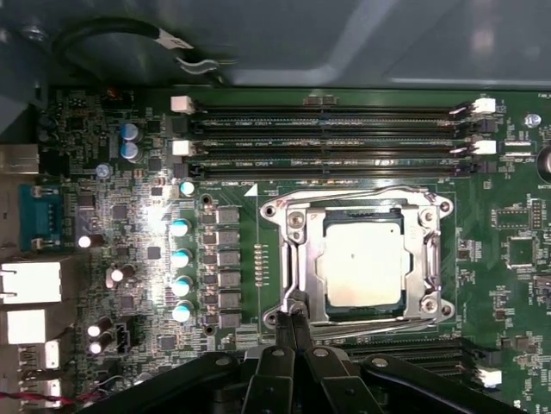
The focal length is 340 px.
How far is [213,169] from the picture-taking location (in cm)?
17.3

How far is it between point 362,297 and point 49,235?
0.519 ft

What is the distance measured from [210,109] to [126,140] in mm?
44

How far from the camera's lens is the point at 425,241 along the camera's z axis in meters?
0.179

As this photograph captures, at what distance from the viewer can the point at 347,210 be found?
0.178 metres

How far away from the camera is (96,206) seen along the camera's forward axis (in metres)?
0.171

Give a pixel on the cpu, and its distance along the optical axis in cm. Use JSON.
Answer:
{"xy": [362, 260], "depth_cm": 17.4}

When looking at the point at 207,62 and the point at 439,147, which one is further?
the point at 439,147

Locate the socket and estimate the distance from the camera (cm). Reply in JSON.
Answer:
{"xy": [288, 260], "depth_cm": 17.6}

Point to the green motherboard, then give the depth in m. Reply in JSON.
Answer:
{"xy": [104, 147], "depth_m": 0.171}

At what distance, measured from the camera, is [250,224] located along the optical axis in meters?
0.178

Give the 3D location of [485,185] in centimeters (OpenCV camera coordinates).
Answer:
(11.8, -1.5, 18.8)

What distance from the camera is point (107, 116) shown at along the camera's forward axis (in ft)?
0.562

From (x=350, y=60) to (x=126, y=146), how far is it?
0.367ft

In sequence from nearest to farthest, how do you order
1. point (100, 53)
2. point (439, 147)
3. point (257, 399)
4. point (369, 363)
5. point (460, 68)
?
point (257, 399) < point (369, 363) < point (100, 53) < point (460, 68) < point (439, 147)

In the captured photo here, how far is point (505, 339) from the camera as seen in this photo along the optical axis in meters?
0.189

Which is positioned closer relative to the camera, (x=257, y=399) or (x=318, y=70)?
(x=257, y=399)

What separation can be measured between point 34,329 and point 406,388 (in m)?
0.147

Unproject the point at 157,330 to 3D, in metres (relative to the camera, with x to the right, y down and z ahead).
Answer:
(-0.060, 0.060, 0.175)

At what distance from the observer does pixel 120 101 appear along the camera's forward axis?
0.171 meters
